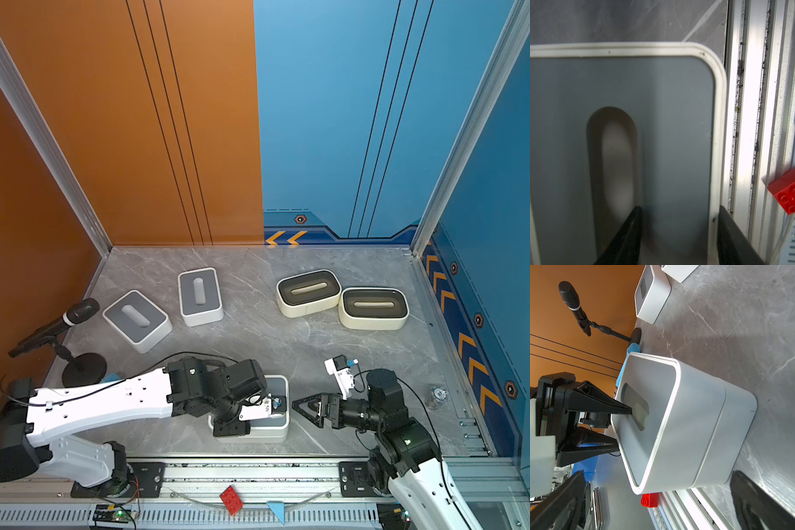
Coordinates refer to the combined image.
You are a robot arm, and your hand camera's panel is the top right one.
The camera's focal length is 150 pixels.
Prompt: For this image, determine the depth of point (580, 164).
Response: I'd estimate 8.8 centimeters.

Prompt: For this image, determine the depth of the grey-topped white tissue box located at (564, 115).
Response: I'd estimate 8.6 centimeters.

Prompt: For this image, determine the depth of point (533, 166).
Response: I'd estimate 9.3 centimeters.

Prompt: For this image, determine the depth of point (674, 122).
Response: I'd estimate 7.4 centimeters.

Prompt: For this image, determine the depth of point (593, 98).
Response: I'd estimate 8.2 centimeters.

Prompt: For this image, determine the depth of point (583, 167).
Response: I'd estimate 8.8 centimeters.

